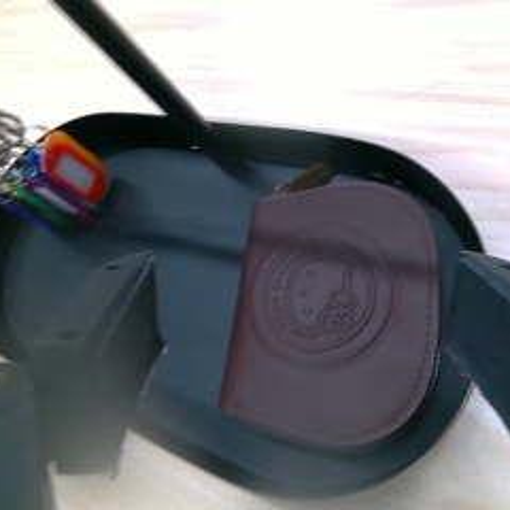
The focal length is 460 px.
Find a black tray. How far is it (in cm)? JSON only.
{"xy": [177, 207], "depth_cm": 26.8}
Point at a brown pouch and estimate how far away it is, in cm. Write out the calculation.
Location: (334, 347)
Opposite edges: (317, 445), (361, 183)
Apparent size = √((361 − 317)² + (445 − 183)²) = 266 px
Real size ≈ 10.6 cm
Depth = focal length × real size / apparent size = 460 × 10.6 / 266 = 18.3 cm
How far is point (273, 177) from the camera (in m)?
0.249
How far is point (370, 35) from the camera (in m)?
0.263
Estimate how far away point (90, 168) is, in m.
0.276
